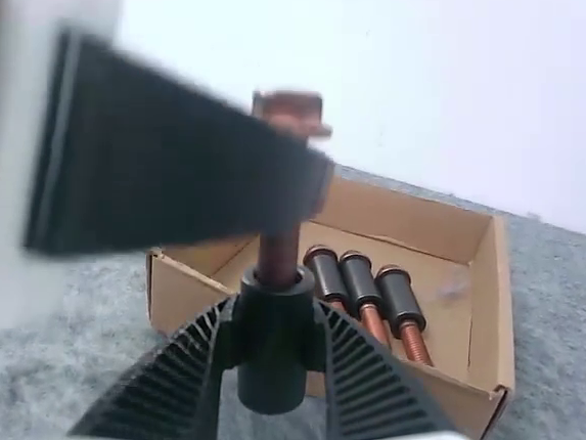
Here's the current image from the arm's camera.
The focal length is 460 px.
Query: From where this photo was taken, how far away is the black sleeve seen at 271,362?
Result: I'd estimate 11.8cm.
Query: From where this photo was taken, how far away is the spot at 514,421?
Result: I'd estimate 20.5cm.
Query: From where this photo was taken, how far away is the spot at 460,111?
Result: I'd estimate 41.0cm.
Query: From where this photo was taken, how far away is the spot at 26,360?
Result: I'd estimate 19.4cm.
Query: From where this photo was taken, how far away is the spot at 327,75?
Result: I'd estimate 45.2cm.
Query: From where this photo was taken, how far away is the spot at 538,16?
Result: I'd estimate 35.7cm.
